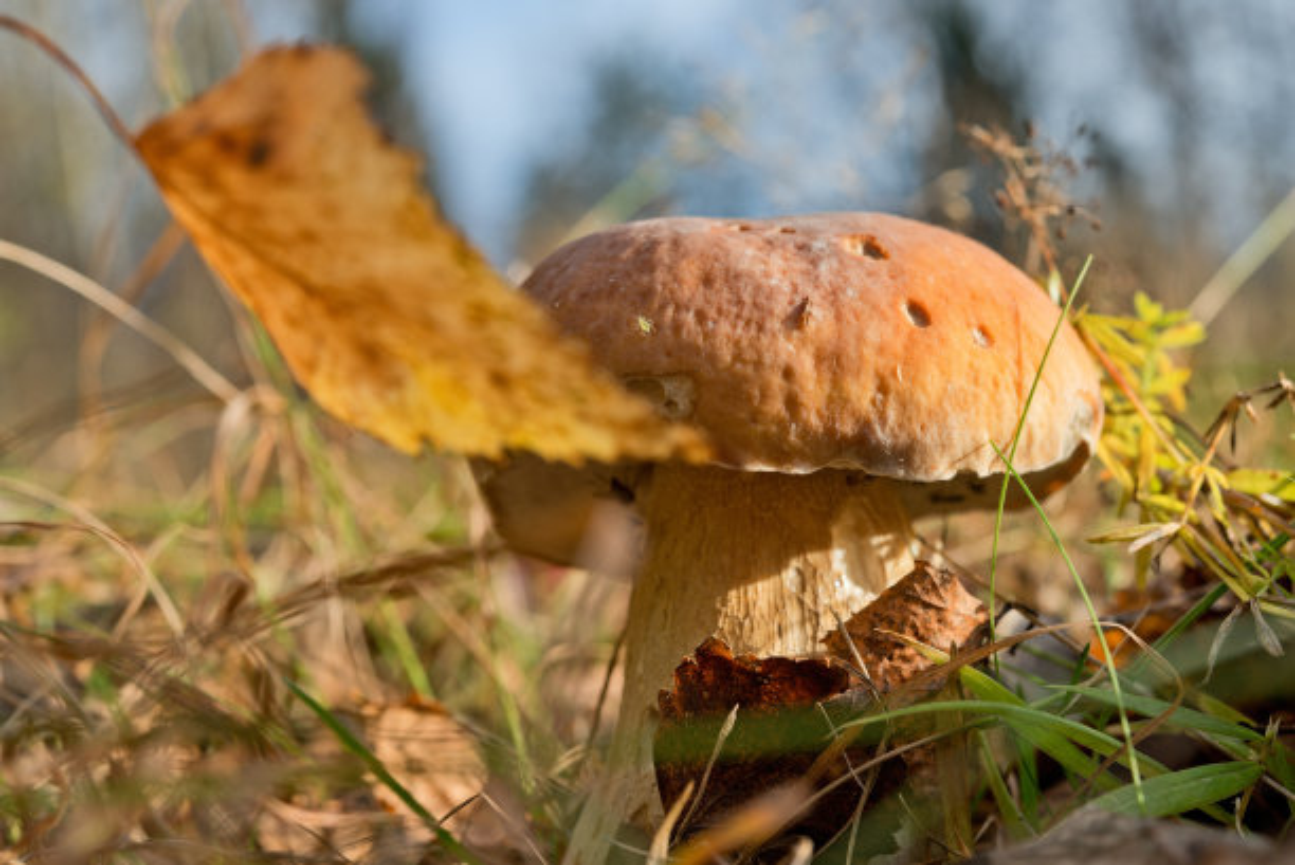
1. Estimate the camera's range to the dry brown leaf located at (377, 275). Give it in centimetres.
about 13.5 centimetres
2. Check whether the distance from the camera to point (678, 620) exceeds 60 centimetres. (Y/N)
N
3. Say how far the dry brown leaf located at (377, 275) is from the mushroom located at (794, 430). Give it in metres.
about 0.079 metres
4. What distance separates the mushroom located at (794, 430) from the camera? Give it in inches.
about 7.6 inches
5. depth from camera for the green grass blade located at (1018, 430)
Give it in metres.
about 0.190 metres
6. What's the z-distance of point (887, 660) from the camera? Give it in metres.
about 0.194 metres
